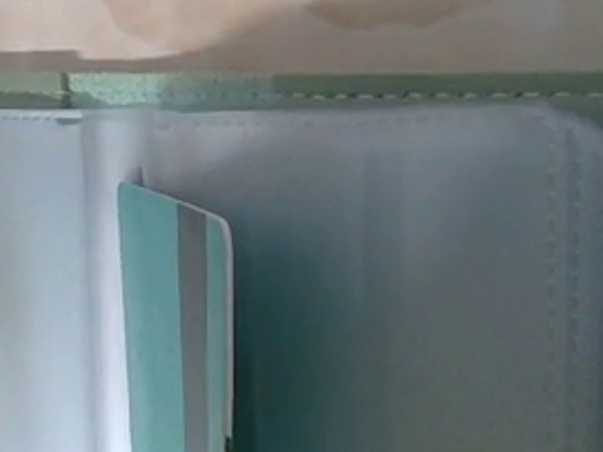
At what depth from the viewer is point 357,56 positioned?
0.355 feet

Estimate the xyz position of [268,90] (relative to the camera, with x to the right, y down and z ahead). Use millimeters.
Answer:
(-5, -17, 114)

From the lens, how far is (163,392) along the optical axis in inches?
4.88

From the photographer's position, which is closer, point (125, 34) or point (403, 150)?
point (403, 150)

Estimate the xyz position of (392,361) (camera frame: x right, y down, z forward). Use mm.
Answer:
(11, 16, 105)

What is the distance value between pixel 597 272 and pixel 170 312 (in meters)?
0.06

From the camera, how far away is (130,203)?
126 mm

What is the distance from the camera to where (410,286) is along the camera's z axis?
0.10 m

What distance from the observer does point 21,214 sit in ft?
0.47

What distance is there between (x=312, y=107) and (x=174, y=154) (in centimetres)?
2.3

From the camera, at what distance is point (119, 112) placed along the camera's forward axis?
5.04 inches

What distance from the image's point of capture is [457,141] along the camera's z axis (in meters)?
0.10

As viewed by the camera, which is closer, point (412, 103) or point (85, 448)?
point (412, 103)

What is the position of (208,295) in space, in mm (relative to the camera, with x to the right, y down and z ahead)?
(-12, 9, 112)

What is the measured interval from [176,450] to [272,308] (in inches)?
1.05

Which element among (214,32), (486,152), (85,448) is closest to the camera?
(486,152)

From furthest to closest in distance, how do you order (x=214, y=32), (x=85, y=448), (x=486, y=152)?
(x=85, y=448) → (x=214, y=32) → (x=486, y=152)

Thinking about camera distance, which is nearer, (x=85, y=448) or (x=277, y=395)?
(x=277, y=395)

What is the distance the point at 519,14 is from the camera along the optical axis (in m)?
0.10

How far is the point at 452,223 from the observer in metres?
0.10

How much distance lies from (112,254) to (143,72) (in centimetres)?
2.8

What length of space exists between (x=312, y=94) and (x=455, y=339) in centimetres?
3.5
